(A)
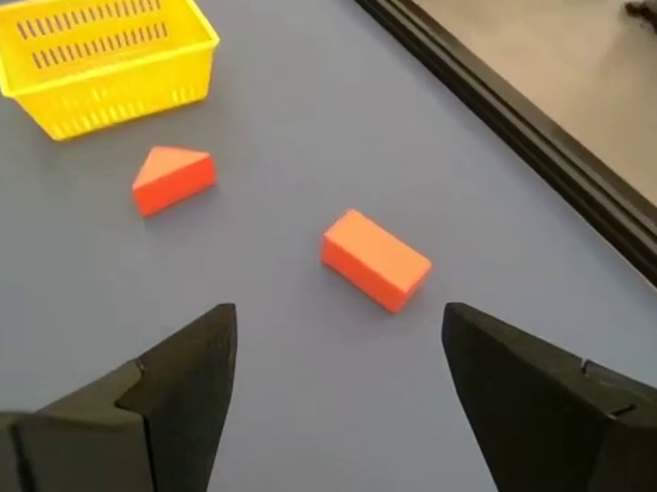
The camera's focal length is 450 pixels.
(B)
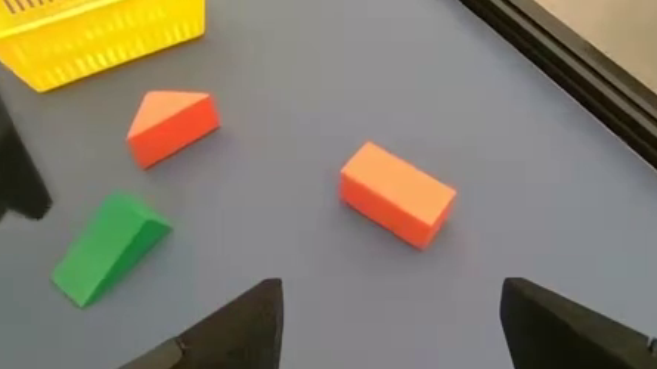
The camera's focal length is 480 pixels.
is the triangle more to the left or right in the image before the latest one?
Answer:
left
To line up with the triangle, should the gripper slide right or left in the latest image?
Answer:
left
